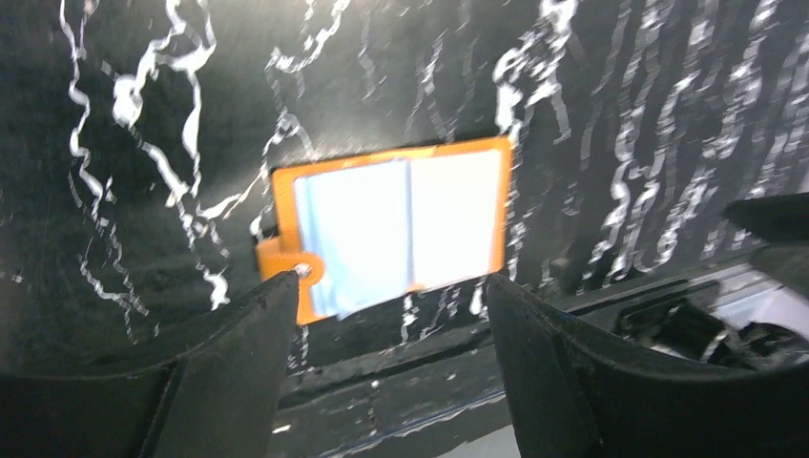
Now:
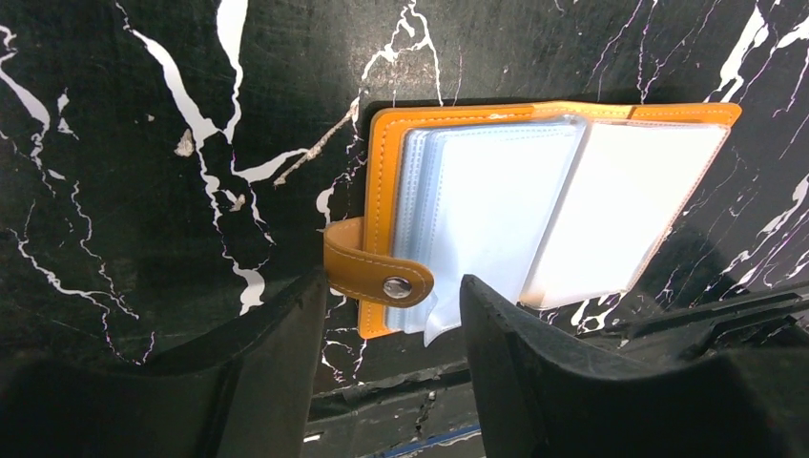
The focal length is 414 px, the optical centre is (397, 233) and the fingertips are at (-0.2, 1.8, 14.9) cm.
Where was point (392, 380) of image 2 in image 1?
[340, 372]
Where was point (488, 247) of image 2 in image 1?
[368, 251]
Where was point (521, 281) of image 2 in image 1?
[404, 271]
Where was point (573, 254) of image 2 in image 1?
[434, 248]
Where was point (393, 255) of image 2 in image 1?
[304, 255]
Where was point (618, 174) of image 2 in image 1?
[441, 189]
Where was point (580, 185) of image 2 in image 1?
[421, 199]
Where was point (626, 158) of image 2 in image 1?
[441, 179]
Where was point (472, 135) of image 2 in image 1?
[332, 176]
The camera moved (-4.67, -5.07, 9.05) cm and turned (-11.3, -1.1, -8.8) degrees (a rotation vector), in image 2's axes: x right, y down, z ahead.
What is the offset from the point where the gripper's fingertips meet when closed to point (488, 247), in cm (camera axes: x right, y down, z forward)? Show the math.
Match in image 1: (368, 251)
Lens distortion: small
Without the rotation = (368, 251) rotated by (11.3, 1.1, 8.8) degrees = (380, 165)
Shift in x = 380 - 488 = -108 px
Pixels from centre = 380 - 397 = -17 px
Depth = (focal length * move right - pixels from centre * move ahead) / shift = (414 * (-4.67) - (-17) * 9.05) / (-108) = (-1933.38 - (-153.85)) / (-108) = -1779.53 / (-108) = 16.5 cm
Right of the camera = (x - centre x) * depth / focal length = (488 - 397) * 16.5 / 414 = 3.6 cm
Down from the camera = (y - centre y) * depth / focal length = (247 - 233) * 16.5 / 414 = 0.6 cm
Offset = (right, down, depth) - fingertips = (3.6, 0.6, 16.5) - (-0.2, 1.8, 14.9) = (3.8, -1.2, 1.6) cm
Would the fingertips close on that exact spot? no
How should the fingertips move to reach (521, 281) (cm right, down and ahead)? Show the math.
Match in image 1: (404, 271)
Lens distortion: small
Without the rotation = (404, 271) rotated by (11.3, 1.1, 8.8) degrees = (412, 191)
Shift in x = 412 - 521 = -109 px
Pixels from centre = 412 - 397 = 15 px
Depth = (focal length * move right - pixels from centre * move ahead) / shift = (414 * (-4.67) - 15 * 9.05) / (-109) = (-1933.38 - 135.75) / (-109) = -2069.13 / (-109) = 19.0 cm
Right of the camera = (x - centre x) * depth / focal length = (521 - 397) * 19.0 / 414 = 5.7 cm
Down from the camera = (y - centre y) * depth / focal length = (281 - 233) * 19.0 / 414 = 2.2 cm
Offset = (right, down, depth) - fingertips = (5.7, 2.2, 19.0) - (-0.2, 1.8, 14.9) = (5.9, 0.4, 4.1) cm
Would the fingertips close on that exact spot? no
